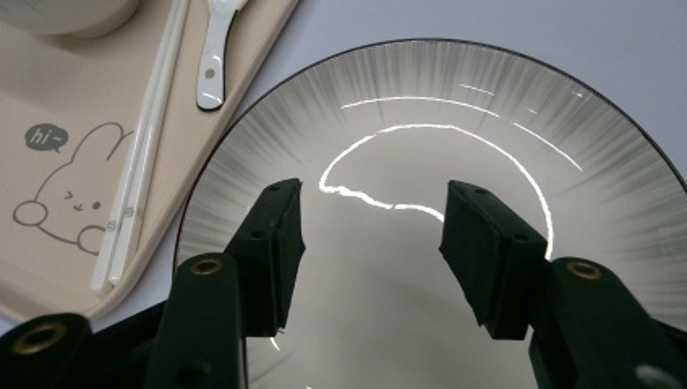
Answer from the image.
farthest of the plate located at (486, 146) and pixel (198, 55) - Pixel (198, 55).
direct distance the plate located at (486, 146)–pixel (681, 252) - 3.0 inches.
farther target (pixel (381, 365), pixel (247, 312)) - Pixel (381, 365).
pixel (501, 196) z distance from camera - 6.0 inches.
pixel (681, 252) distance to camera - 4.5 inches.
farther of pixel (235, 145) and pixel (31, 232) - Pixel (31, 232).
